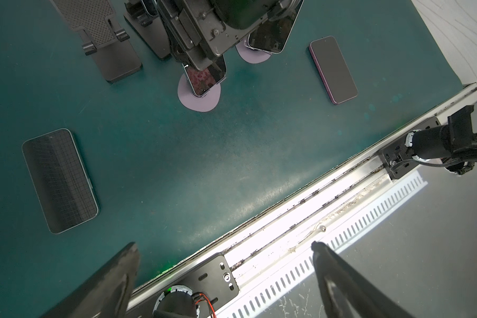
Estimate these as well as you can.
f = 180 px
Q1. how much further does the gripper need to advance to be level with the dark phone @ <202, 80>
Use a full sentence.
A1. The axial distance from the jaws to the dark phone @ <202, 80> is 24.0 cm.

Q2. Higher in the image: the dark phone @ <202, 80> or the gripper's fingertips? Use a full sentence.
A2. The dark phone @ <202, 80> is higher in the image.

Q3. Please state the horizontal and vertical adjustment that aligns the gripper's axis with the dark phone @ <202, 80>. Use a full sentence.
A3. The sideways and vertical offset from the gripper's axis to the dark phone @ <202, 80> is 3.2 cm left and 5.7 cm up.

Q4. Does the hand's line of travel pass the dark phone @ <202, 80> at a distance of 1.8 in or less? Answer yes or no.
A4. No

